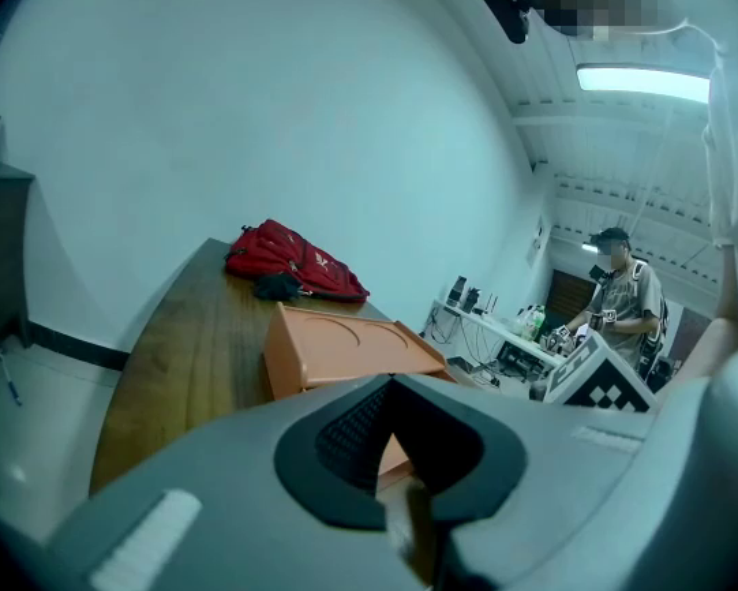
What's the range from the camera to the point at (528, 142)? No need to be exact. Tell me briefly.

1.6 meters or so.

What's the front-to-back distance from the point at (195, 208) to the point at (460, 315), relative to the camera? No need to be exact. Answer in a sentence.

The point at (460, 315) is farther by 0.9 meters.

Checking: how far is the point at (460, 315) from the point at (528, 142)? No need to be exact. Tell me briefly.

Approximately 2.3 meters.

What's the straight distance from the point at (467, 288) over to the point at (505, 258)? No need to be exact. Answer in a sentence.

They're about 0.8 meters apart.

